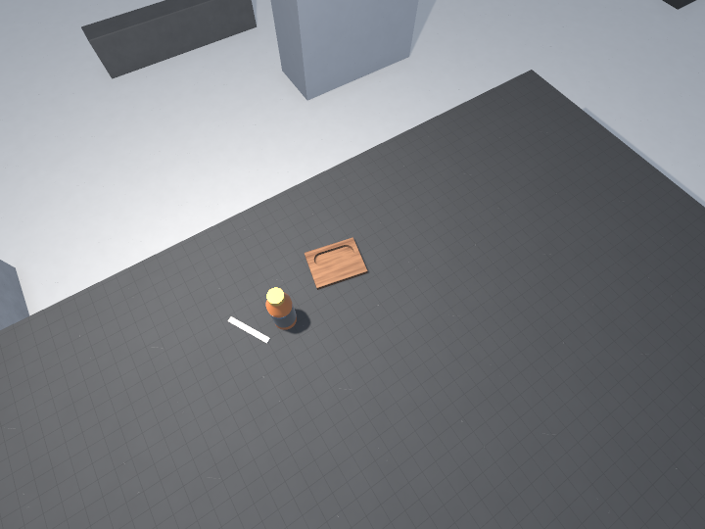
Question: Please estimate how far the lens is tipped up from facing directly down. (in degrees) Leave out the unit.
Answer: 26

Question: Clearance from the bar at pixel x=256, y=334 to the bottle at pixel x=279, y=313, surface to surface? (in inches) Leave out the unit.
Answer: 1.0

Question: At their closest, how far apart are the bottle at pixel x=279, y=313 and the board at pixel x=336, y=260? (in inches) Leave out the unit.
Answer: 2.6

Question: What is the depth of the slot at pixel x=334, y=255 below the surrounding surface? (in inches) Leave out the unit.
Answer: 0.4

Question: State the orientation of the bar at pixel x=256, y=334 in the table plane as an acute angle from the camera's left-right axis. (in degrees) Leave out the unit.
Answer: 28

